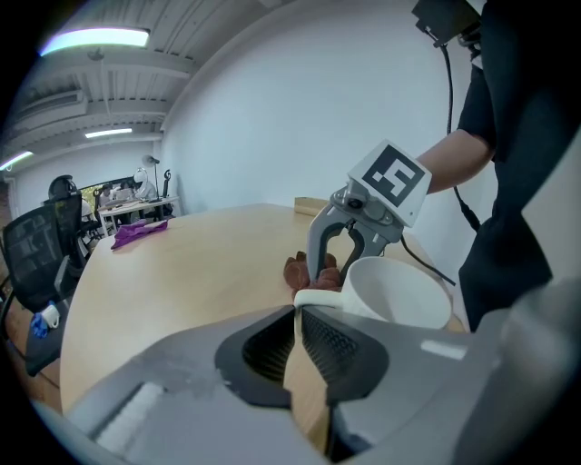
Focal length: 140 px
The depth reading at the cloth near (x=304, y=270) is 18.7 centimetres.
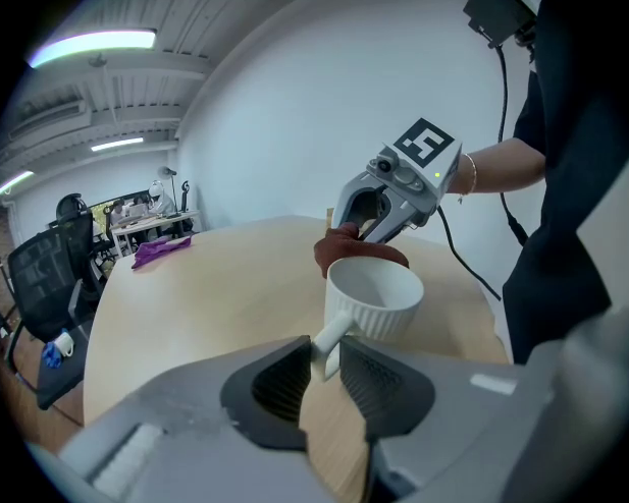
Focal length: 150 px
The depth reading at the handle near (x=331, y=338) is 9.6 centimetres.
